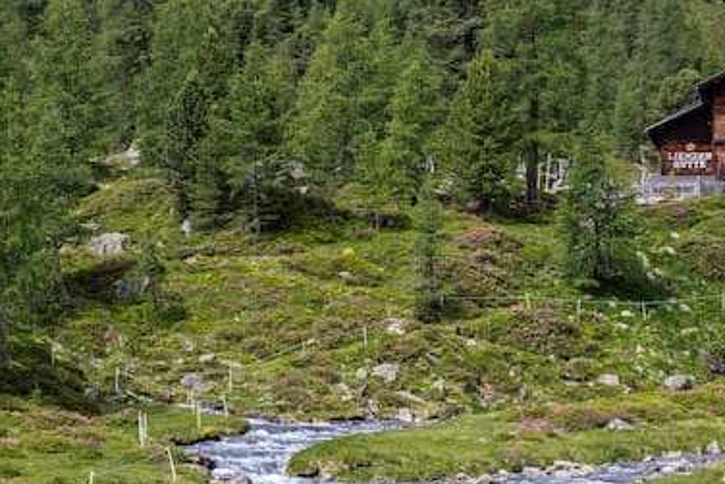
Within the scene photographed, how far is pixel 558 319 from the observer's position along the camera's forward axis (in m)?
61.1

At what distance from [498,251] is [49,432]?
35.0 m

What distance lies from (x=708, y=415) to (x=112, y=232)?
45.3 m

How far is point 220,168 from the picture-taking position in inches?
3044

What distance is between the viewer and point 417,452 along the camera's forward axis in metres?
41.9

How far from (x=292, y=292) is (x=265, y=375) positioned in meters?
9.87

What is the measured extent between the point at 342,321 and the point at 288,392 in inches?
315

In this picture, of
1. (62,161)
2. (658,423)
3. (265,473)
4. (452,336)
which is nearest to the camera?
(265,473)

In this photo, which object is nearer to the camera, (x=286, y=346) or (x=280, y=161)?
(x=286, y=346)

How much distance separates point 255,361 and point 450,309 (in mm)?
11598

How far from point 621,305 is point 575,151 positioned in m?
10.0

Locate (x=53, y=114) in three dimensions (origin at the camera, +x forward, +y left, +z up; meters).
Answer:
(78.42, 21.99, 9.11)

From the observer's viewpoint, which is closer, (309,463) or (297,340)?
(309,463)

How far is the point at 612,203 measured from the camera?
66.8 m

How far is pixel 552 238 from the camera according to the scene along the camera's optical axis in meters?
71.3

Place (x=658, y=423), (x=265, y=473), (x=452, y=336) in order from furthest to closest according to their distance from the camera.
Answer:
(x=452, y=336) → (x=658, y=423) → (x=265, y=473)

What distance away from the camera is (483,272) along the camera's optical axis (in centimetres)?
6704

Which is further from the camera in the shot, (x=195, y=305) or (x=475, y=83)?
(x=475, y=83)

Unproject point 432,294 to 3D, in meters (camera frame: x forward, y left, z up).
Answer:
(61.91, -4.06, -2.97)

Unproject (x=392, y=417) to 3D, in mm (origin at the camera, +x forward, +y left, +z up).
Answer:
(52549, -1485, -8444)

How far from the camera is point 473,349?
2282 inches

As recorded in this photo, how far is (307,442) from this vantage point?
46.6 meters

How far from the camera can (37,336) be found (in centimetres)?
6023
